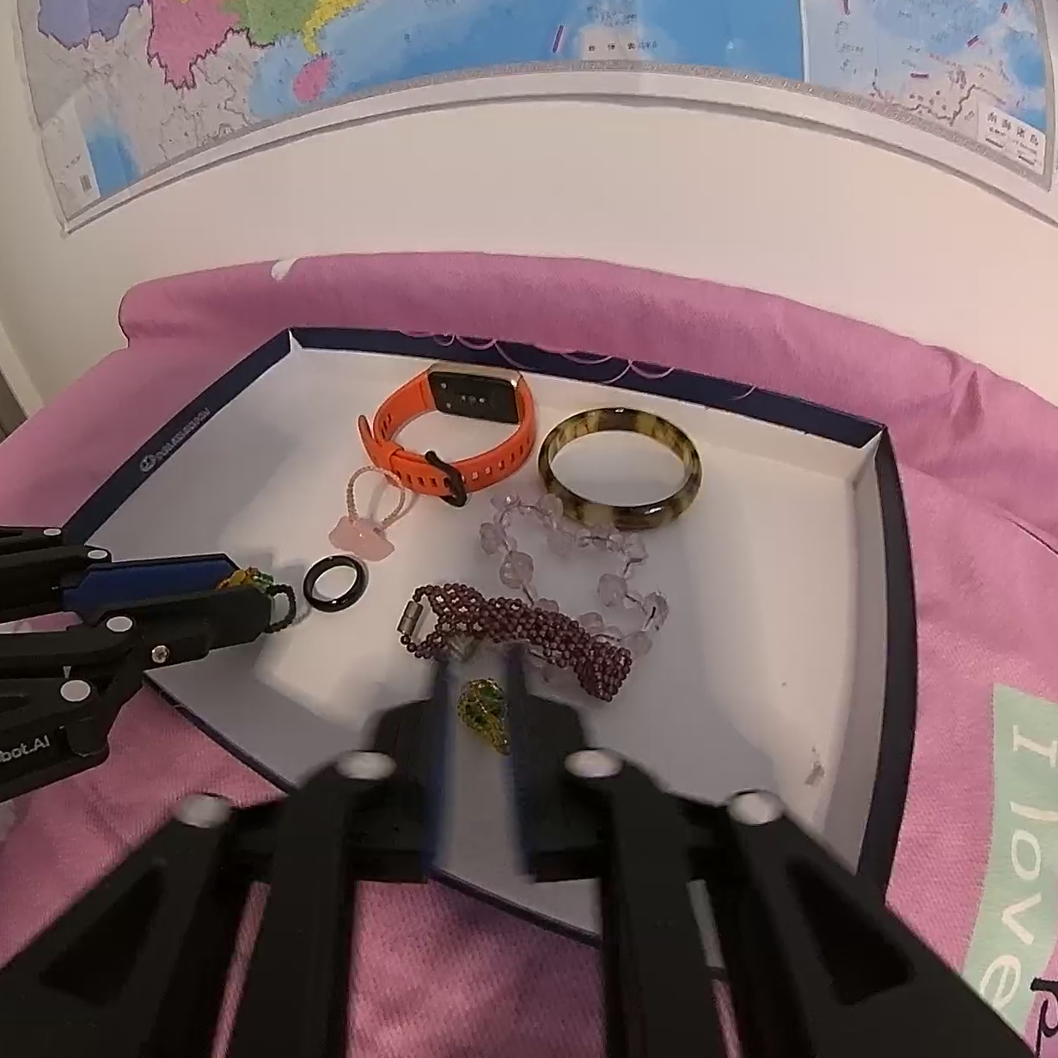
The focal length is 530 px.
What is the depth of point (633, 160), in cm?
20.2
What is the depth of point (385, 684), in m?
0.151
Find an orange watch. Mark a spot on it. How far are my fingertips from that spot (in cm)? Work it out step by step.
Where the fingertips would meet: at (477, 681), depth ≈ 12.9 cm
Orange watch: at (453, 388), depth ≈ 21.9 cm
Forward = object depth - fingertip depth = 21.9 - 12.9 = 9.0 cm
Right of the fingertips ≈ -0.9 cm
Down from the fingertips ≈ -9.9 cm
Straight-line distance = √(forward² + right² + down²) = √(9.0² + (-0.9)² + (-9.9)²) = 13.4 cm
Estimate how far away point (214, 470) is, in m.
0.234
